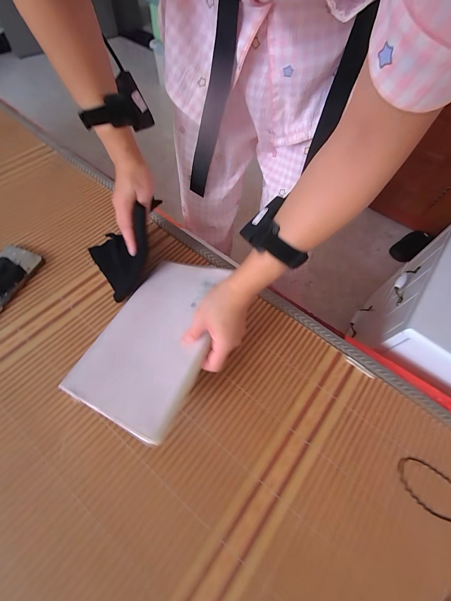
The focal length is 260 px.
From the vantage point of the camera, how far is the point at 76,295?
46.3 centimetres

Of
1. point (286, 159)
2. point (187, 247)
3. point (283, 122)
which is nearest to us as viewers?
point (283, 122)

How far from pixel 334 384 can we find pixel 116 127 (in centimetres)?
49.7

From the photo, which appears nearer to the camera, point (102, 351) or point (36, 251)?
point (102, 351)

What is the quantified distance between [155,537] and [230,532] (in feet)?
0.297

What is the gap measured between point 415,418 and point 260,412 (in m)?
0.235

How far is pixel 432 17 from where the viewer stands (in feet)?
0.454

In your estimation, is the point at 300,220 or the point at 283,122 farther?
the point at 283,122

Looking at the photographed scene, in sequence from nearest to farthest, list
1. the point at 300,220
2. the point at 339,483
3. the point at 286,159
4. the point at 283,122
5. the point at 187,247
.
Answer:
the point at 300,220, the point at 339,483, the point at 283,122, the point at 286,159, the point at 187,247

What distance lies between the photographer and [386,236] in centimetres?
114.6

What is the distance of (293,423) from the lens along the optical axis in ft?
1.262

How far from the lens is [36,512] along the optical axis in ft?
1.040

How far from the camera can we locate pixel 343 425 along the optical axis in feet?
1.274

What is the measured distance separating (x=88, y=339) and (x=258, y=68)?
0.465m

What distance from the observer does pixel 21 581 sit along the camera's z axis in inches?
11.11

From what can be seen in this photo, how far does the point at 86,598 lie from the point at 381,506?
36.4 centimetres

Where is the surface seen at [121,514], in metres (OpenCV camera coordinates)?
(-0.129, 0.265, 0.322)

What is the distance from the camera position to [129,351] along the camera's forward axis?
0.381 m

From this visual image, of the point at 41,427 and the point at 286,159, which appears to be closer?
the point at 41,427

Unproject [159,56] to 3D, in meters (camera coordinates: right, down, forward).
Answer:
(-0.390, -1.456, 1.551)

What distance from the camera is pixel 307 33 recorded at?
11.73 inches

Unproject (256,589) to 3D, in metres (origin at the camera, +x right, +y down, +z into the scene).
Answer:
(0.035, 0.330, 0.297)

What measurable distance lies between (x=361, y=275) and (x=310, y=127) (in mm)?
848
